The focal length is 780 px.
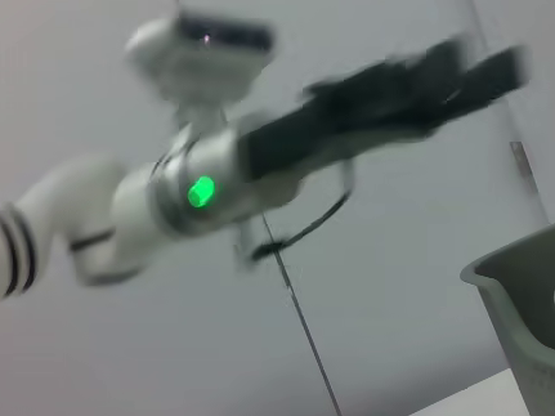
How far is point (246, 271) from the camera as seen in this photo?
2.842 feet

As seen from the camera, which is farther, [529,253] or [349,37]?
[349,37]

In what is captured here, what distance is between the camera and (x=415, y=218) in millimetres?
868

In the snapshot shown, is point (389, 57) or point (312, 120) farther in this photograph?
point (389, 57)

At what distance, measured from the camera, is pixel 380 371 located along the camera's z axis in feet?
2.890

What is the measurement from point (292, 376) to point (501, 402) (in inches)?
9.20

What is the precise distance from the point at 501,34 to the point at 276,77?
24.5 centimetres

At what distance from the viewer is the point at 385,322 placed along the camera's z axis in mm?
877

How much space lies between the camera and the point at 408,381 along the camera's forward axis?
2.897ft

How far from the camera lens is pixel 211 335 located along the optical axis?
871 mm

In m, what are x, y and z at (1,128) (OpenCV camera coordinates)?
(-0.292, -0.085, 0.847)

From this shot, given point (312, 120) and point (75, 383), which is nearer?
point (312, 120)

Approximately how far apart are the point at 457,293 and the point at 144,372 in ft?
1.183

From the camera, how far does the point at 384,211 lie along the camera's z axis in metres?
0.866

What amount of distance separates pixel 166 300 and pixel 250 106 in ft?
0.764

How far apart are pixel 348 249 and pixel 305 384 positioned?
16.0cm

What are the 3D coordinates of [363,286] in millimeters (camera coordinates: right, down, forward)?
(97, 88, 872)

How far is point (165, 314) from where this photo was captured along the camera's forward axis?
0.867 meters

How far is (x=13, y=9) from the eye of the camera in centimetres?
83.9

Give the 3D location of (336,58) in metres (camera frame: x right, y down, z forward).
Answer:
(0.065, -0.164, 0.851)

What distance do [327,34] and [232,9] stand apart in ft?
0.348
